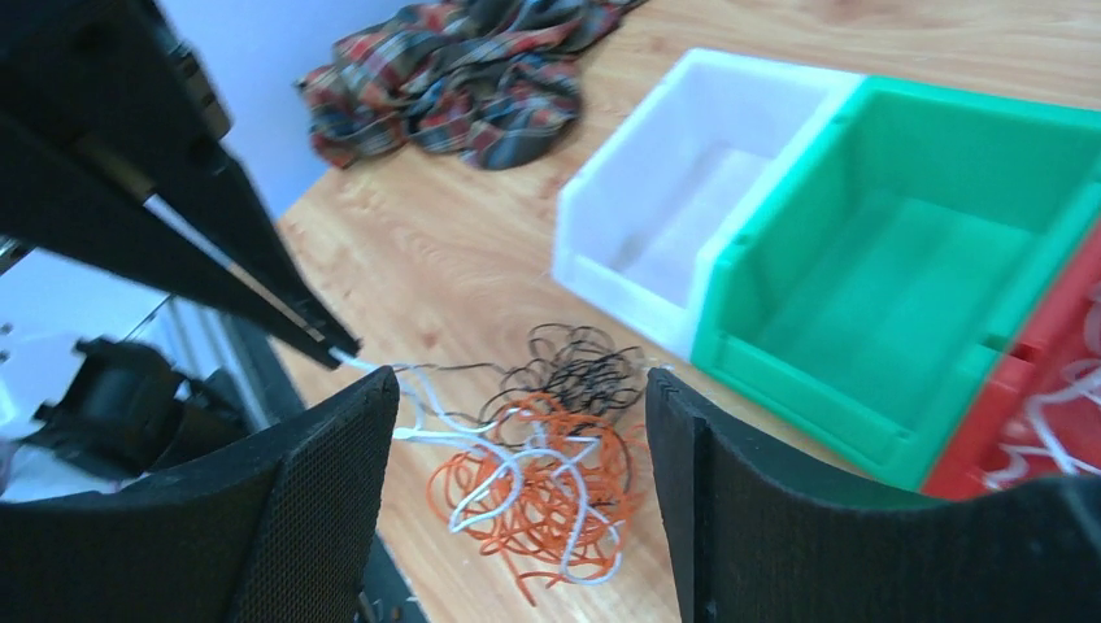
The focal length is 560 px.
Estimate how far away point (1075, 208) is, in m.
0.23
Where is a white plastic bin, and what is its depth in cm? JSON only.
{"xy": [658, 200], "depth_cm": 41.7}
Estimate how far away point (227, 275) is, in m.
0.14
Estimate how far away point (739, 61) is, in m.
0.35
